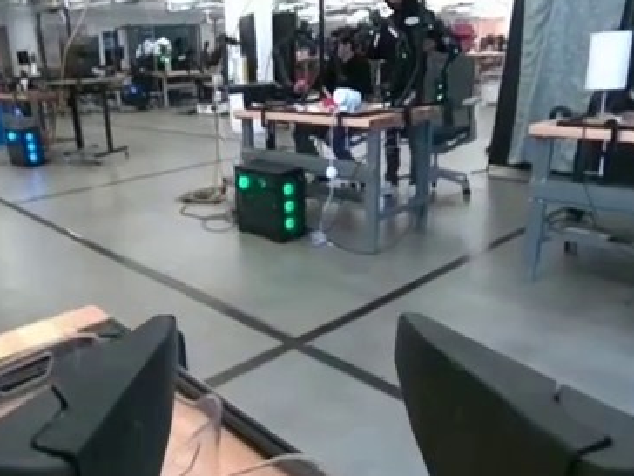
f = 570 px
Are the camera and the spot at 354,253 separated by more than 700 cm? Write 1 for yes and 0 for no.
0
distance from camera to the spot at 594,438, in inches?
Around 2.5 in.
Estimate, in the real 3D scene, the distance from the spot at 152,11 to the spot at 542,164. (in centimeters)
The distance is about 446.2 cm.
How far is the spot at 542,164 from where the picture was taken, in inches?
124.0 in.
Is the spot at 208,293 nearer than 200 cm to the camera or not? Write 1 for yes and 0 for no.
0
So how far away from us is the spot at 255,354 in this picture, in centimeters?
I'd estimate 251.5 cm.
